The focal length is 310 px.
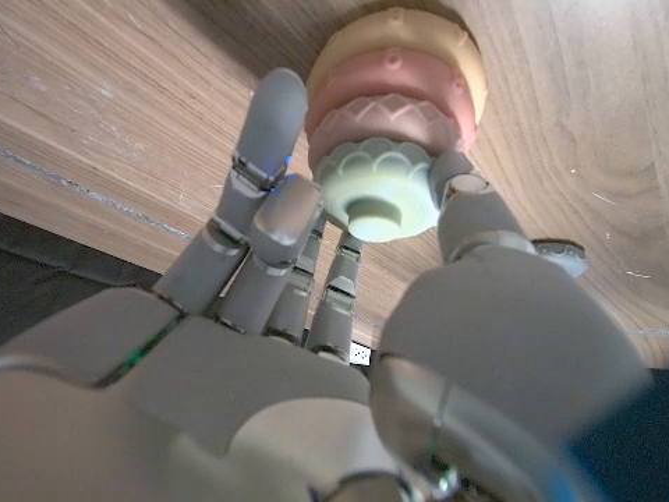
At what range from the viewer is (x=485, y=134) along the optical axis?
7.65 inches

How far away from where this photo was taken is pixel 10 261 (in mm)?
454

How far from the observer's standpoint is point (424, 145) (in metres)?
0.125

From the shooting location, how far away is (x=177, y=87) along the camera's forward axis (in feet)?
0.638

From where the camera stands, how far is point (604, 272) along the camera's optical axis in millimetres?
316

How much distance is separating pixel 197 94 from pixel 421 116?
15.1 centimetres

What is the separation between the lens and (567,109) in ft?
0.571

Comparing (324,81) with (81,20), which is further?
(81,20)

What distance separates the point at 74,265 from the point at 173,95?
487 mm

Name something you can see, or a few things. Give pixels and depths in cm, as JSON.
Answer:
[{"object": "pale green scalloped disc", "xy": [379, 183], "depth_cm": 12.4}]

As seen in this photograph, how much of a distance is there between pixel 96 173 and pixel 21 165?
0.096 metres

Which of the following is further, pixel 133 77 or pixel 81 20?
pixel 133 77

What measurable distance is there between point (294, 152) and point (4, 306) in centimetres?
54.8

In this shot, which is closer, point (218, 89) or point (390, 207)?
point (390, 207)

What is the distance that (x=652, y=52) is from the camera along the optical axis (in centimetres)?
14.6

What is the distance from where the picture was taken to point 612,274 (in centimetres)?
31.6

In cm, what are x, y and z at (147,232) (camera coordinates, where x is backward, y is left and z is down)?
(-41.8, 26.5, -2.4)

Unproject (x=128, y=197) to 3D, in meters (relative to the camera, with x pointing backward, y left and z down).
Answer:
(-0.337, 0.235, -0.056)
